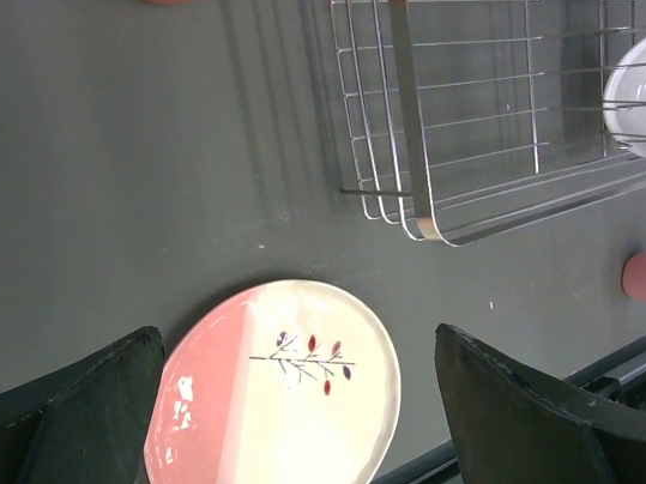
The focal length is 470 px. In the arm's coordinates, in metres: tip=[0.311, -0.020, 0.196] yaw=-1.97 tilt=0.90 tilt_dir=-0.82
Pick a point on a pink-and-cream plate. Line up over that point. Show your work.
Pink-and-cream plate: at (272, 425)
Spot straight below the gripper: (176, 288)
Error right in the image ≈ 0.069 m
Error up in the image ≈ -0.107 m
Image right, in the arm's axes = (cos(yaw), sin(yaw)) = (cos(-1.97), sin(-1.97)) = (-0.389, -0.921)
Image up, in the arm's axes = (-sin(yaw), cos(yaw)) = (0.921, -0.389)
Move = error right · image right + error up · image up = 0.069 · (-0.389, -0.921) + (-0.107) · (0.921, -0.389) = (-0.125, -0.022) m
Target = tip + move = (0.311, -0.020) + (-0.125, -0.022) = (0.186, -0.042) m
Distance to move = √((-0.125)² + (-0.022)²) = 0.127 m
Already lined up (within 0.02 m)? 0.127 ≥ 0.02, so no
